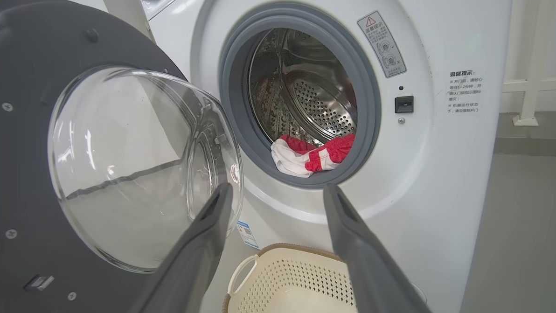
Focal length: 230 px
what depth is point (235, 94) at Answer: 19.1 inches
Which lies at the greater depth: point (485, 239) or point (124, 220)? Answer: point (485, 239)
Now find how far point (153, 250) is from point (228, 79). Answer: 12.9 inches
am i right that point (63, 66) is further from camera than point (151, 174)
Reply YES or NO. Answer: NO
Next: point (153, 250) or point (228, 79), which is closer to the camera? Answer: point (153, 250)
How far is point (235, 94) to point (63, 66)? Answer: 11.9 inches
